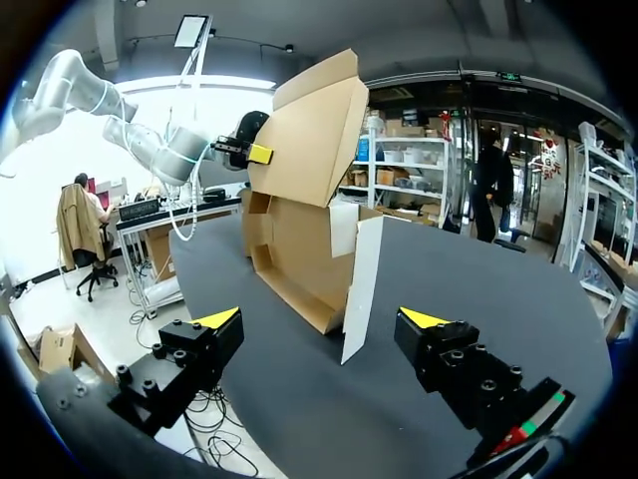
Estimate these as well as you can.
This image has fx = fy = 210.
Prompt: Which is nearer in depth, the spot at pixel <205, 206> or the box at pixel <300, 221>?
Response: The box at pixel <300, 221>

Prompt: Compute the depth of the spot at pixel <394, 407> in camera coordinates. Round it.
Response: 0.12m

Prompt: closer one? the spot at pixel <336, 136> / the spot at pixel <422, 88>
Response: The spot at pixel <336, 136>

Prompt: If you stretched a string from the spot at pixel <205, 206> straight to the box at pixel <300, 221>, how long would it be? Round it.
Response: 1.28m

